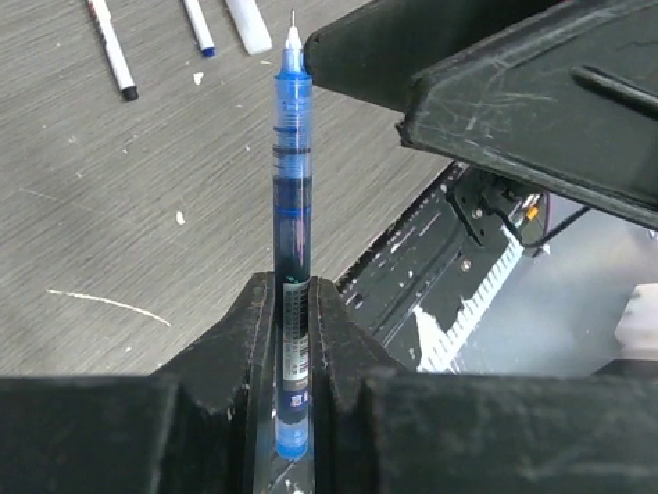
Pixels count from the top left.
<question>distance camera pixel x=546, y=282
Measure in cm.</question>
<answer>Its depth is about 63.3 cm.</answer>
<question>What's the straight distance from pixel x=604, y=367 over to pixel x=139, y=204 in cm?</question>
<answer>Estimated: 58.6 cm.</answer>
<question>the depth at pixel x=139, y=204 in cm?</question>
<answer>Close to 35.1 cm.</answer>
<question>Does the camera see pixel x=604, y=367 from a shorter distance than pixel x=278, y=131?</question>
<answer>No.</answer>
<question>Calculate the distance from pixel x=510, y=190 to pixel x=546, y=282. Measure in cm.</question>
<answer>About 11.9 cm.</answer>
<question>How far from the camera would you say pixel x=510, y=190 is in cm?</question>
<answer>Estimated at 59.6 cm.</answer>
